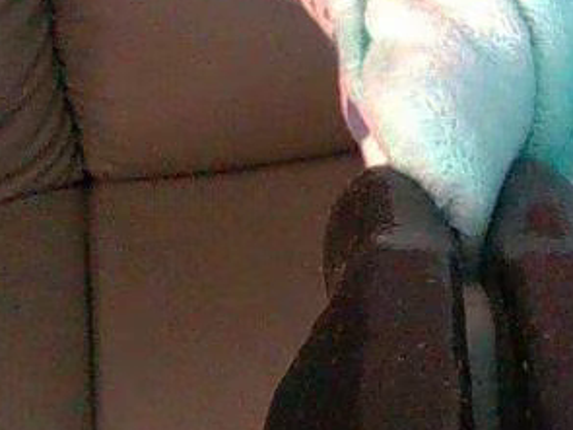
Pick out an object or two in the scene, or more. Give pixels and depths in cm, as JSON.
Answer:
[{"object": "pinched fabric", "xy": [445, 131], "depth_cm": 8.6}]

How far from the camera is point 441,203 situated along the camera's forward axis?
3.35 inches

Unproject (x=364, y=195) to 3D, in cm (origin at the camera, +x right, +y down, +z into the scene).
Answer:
(0.9, -0.2, 8.9)

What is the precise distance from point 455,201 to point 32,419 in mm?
479

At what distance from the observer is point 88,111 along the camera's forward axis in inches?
25.89

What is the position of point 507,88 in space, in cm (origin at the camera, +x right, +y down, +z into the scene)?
(2.8, -1.6, 9.5)

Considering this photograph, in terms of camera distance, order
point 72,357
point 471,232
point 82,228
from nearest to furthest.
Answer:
point 471,232
point 72,357
point 82,228

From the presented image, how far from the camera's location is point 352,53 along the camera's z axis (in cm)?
12.0

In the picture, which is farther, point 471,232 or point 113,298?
point 113,298

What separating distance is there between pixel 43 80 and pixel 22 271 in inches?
5.95

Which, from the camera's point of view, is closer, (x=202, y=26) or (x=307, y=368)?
(x=307, y=368)

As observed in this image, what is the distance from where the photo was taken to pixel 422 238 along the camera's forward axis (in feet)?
0.247

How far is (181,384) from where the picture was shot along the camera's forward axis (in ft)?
1.752

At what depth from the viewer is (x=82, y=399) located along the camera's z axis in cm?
52.9

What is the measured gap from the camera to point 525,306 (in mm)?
66

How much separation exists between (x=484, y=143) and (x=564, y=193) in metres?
0.011

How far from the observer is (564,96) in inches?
3.98
